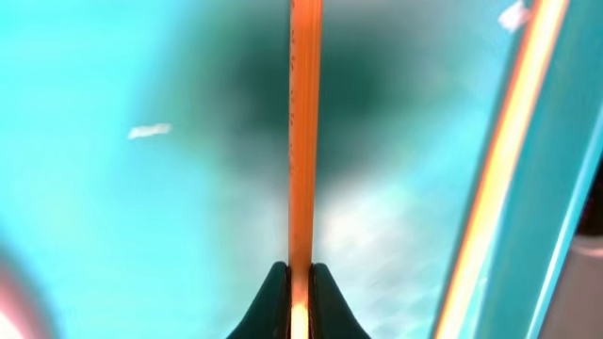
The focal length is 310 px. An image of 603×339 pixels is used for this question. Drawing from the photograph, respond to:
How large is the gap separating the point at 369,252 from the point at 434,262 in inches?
1.14

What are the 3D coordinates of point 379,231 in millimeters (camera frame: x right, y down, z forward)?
(34, 27, 130)

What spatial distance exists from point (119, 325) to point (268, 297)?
0.14 m

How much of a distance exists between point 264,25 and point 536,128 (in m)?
0.11

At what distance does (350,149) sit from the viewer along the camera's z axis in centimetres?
11.8

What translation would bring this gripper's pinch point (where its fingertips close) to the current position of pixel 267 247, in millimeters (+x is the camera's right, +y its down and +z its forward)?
(-14, 1, 43)

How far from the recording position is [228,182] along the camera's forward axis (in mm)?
128

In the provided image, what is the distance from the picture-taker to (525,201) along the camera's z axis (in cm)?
12.1

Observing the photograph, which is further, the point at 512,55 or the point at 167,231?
the point at 167,231

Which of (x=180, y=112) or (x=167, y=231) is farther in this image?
(x=167, y=231)

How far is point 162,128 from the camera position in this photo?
12.2 centimetres

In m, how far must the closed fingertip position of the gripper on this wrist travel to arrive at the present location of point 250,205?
0.05

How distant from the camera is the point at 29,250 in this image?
5.85 inches

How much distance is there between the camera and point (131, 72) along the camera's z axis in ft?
0.38

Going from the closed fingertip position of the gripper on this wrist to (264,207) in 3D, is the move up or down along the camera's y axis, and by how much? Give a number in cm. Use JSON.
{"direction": "up", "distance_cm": 1.8}

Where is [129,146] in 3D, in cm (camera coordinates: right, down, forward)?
(-7.0, -0.9, 12.6)

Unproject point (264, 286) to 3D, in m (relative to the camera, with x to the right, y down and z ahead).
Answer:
(-0.009, 0.030, 0.077)

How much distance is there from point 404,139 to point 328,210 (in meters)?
0.04

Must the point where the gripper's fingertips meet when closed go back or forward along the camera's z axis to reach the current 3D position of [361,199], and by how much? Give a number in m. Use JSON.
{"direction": "forward", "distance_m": 0.031}

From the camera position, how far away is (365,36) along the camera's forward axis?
0.338 ft

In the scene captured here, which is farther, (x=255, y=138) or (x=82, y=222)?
(x=82, y=222)

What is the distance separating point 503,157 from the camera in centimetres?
11.6

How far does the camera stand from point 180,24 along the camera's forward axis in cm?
10.7

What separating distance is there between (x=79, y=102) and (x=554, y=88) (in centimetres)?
17.8

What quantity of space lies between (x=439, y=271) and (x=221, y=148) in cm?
10.9
